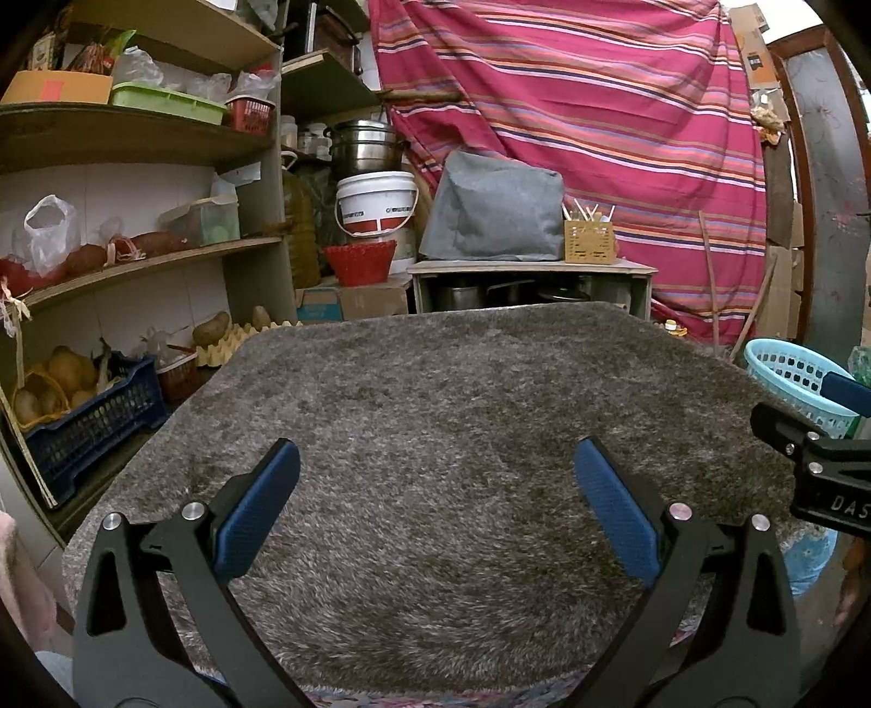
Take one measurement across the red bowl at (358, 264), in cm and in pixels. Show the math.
Actual size ≈ 18.3 cm
Edges: (331, 267), (391, 261)
Apparent size = √((391 − 331)² + (267 − 261)²) = 60 px
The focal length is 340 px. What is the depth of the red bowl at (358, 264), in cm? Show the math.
Distance from the camera = focal length × actual size ÷ apparent size = 340 × 18.3 ÷ 60 = 103.7 cm
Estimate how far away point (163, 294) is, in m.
0.680
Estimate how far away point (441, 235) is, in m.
1.149
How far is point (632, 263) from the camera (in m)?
0.957
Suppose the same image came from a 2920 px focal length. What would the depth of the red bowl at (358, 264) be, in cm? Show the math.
Distance from the camera = focal length × actual size ÷ apparent size = 2920 × 18.3 ÷ 60 = 890.6 cm
